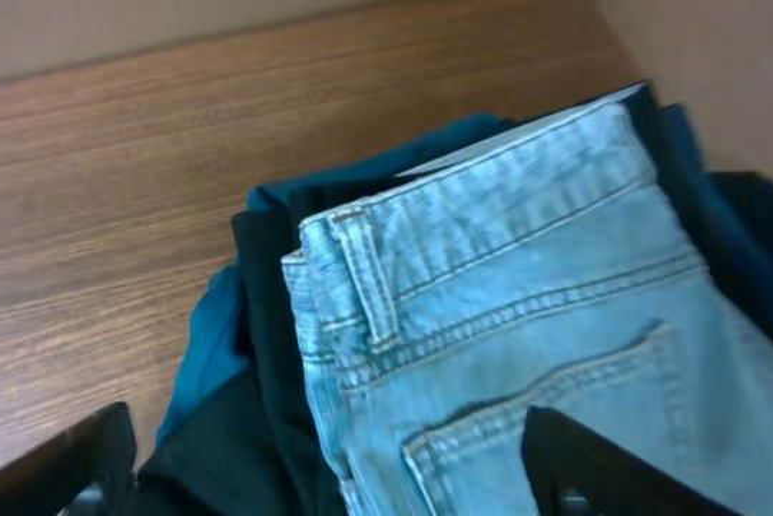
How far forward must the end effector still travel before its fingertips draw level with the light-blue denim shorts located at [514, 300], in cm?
About 9.2cm.
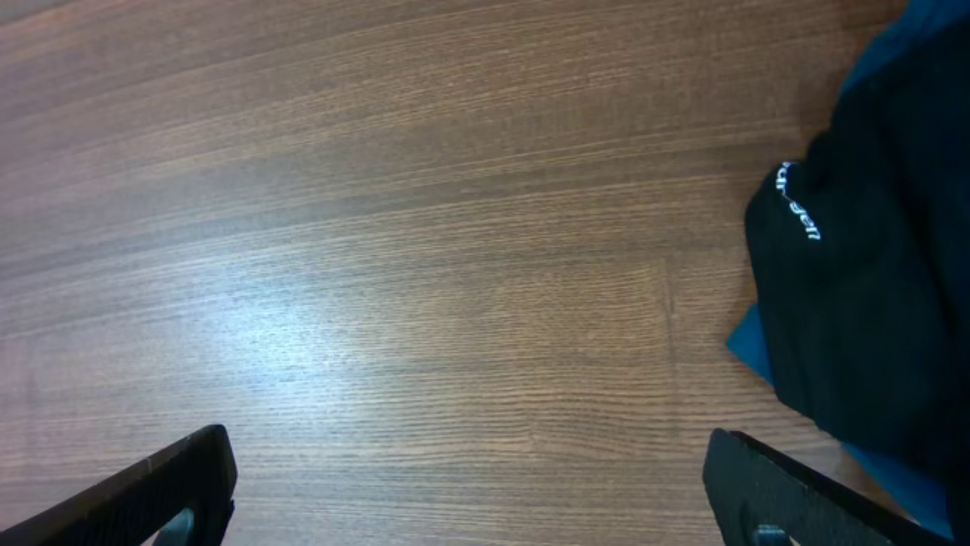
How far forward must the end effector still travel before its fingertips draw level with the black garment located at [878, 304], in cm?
About 11.1cm.
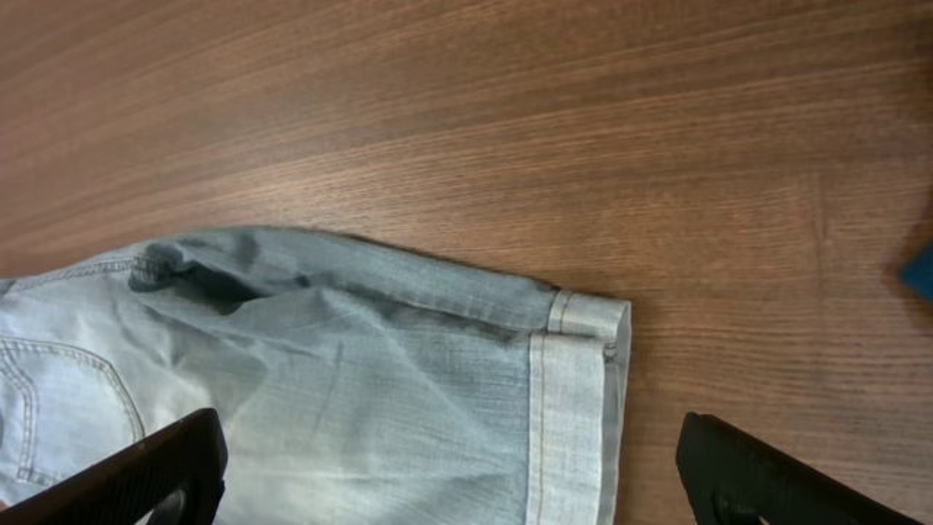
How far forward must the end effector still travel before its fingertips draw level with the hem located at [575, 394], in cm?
About 10.0cm.
